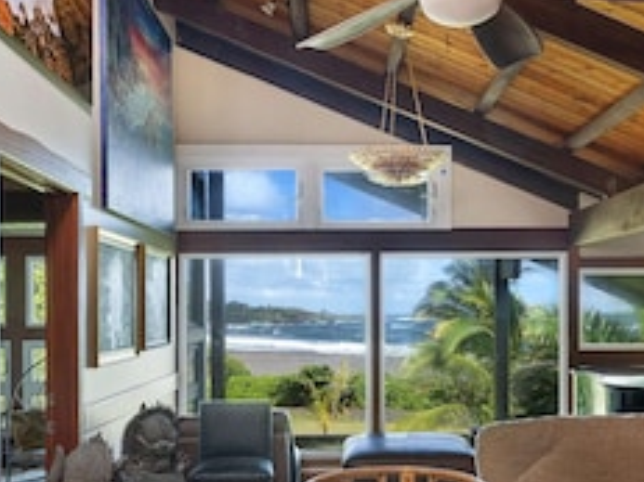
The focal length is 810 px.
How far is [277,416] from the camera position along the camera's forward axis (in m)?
5.11

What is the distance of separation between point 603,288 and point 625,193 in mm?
1403

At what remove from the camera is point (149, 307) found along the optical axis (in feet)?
19.1

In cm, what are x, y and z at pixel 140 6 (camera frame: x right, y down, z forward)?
(-125, -163, 588)

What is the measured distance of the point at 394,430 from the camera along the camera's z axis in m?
6.97

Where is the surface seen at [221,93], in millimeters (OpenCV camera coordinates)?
(-835, -1257, 7120)

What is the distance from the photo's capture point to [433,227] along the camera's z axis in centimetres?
699

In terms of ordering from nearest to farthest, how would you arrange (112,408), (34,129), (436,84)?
(34,129), (112,408), (436,84)

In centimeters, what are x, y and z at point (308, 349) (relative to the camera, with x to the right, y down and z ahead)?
(-10, 96, 705)

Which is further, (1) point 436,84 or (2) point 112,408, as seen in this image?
(1) point 436,84

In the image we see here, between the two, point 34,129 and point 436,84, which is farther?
point 436,84

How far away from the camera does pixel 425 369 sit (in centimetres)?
705

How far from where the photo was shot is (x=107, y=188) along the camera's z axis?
15.7 feet

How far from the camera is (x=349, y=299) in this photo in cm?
708

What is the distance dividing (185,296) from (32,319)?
122 centimetres

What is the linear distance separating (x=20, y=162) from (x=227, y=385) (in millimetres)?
3958

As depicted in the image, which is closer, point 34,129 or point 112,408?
point 34,129

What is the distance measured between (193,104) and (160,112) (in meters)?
0.78

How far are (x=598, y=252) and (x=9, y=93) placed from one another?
201 inches

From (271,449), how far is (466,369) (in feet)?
8.80

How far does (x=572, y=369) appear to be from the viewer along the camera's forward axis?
688 cm

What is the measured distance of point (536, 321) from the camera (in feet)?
23.1

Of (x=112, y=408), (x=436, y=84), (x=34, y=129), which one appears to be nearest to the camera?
(x=34, y=129)
